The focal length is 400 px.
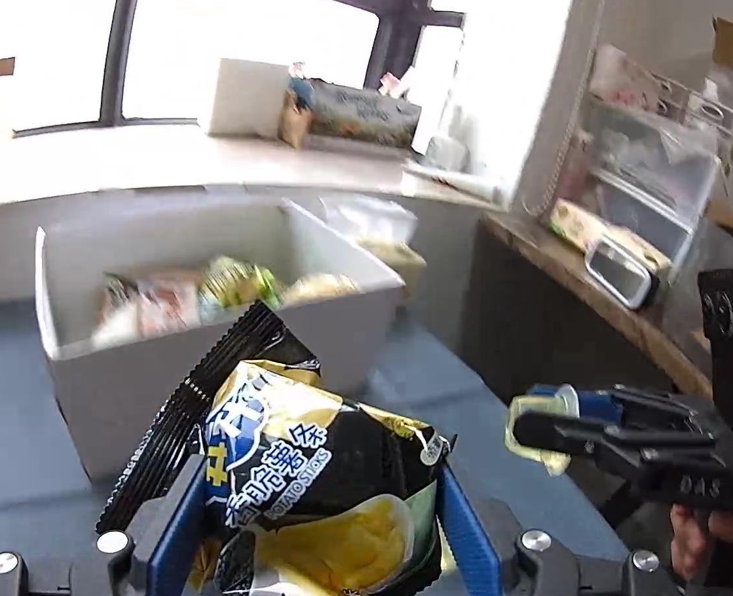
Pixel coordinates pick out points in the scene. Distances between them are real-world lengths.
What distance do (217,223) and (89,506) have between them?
1.047ft

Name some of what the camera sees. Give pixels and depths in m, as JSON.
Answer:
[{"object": "potato-stick bag", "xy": [320, 492], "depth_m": 0.091}]

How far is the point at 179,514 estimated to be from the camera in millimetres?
75

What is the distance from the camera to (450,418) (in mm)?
395

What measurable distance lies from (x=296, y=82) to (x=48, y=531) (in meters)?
0.88

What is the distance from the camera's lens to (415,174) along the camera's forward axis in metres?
0.85

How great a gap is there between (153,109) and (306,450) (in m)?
1.04

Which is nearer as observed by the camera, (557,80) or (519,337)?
(557,80)

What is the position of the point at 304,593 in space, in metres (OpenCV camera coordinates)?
(-0.013, 0.068, 0.074)

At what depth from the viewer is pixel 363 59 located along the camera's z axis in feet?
3.49

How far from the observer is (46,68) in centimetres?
60.5

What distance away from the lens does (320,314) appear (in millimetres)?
304

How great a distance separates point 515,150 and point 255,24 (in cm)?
71.3

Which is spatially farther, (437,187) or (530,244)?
(437,187)

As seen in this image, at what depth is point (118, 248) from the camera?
0.36 metres

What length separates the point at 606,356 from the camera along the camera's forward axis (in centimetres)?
105.9

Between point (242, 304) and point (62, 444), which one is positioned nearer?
point (62, 444)

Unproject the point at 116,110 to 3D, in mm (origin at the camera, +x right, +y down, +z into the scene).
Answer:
(-569, -474, 751)
